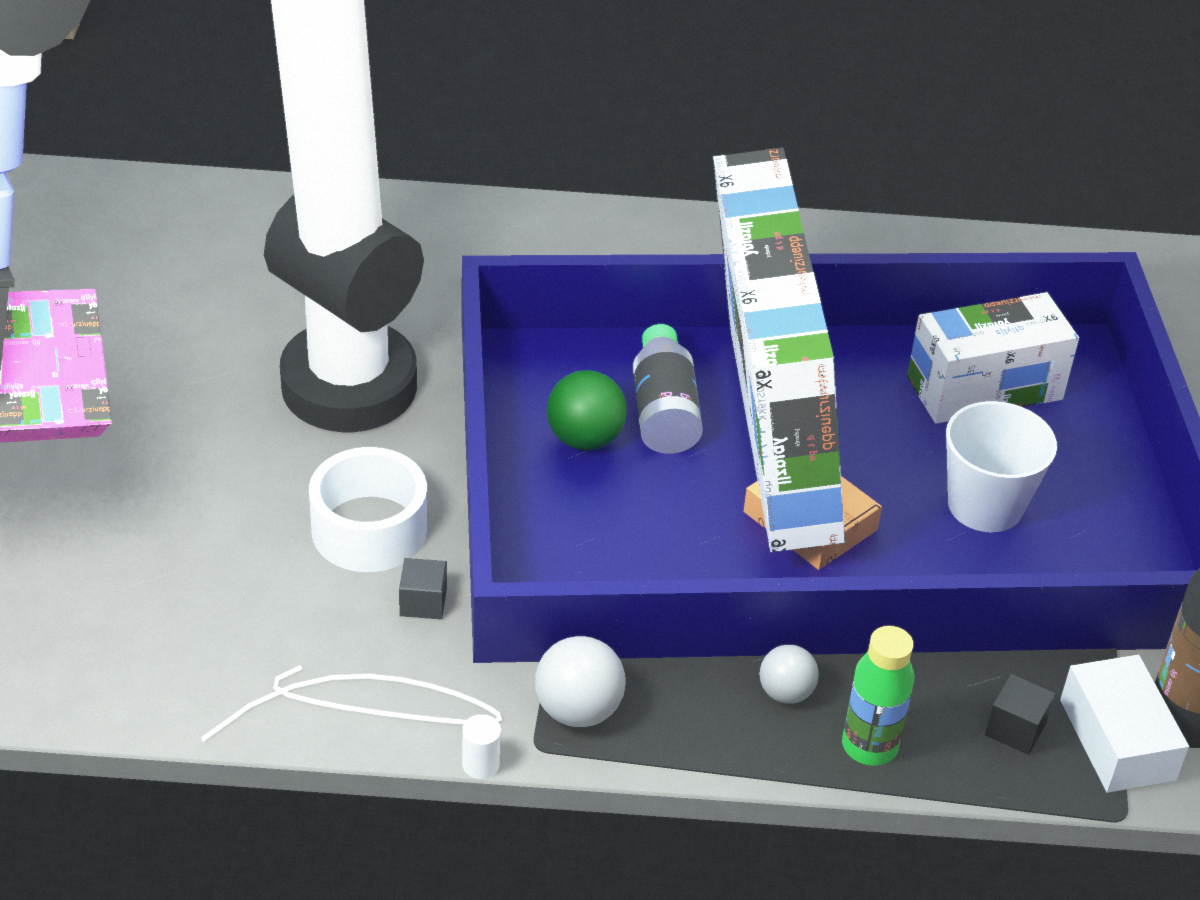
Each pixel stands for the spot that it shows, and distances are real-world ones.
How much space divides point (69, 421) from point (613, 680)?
0.428m

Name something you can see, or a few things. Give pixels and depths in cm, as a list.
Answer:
- cylinder (481, 746): 156.8 cm

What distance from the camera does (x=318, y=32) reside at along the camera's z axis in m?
1.586

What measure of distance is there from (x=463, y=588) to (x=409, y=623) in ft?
0.182

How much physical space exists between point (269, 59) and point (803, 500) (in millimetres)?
1919

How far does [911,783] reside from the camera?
160.8 centimetres

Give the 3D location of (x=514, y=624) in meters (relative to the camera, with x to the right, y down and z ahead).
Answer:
(-0.064, 0.131, 1.645)

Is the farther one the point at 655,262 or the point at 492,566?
the point at 655,262

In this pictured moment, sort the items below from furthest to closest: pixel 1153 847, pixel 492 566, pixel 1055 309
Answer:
pixel 1055 309 > pixel 492 566 > pixel 1153 847

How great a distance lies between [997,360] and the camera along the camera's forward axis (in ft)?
6.087

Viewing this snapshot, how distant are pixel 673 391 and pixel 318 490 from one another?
309 millimetres

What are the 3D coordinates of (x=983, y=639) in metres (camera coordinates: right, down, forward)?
(0.296, 0.146, 1.694)

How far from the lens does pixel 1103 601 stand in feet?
5.487

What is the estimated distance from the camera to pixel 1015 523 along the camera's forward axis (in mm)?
1800

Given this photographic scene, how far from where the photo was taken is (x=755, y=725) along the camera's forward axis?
1640mm

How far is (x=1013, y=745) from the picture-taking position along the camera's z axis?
1634 mm

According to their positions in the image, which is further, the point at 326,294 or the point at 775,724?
the point at 326,294

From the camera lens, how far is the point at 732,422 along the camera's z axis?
73.88 inches
